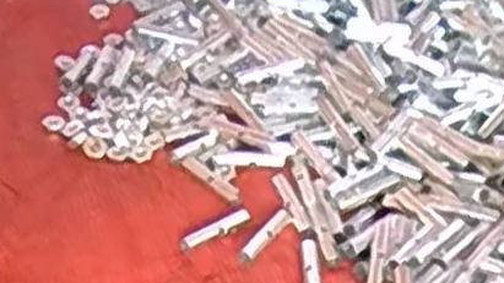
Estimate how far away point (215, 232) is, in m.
0.50
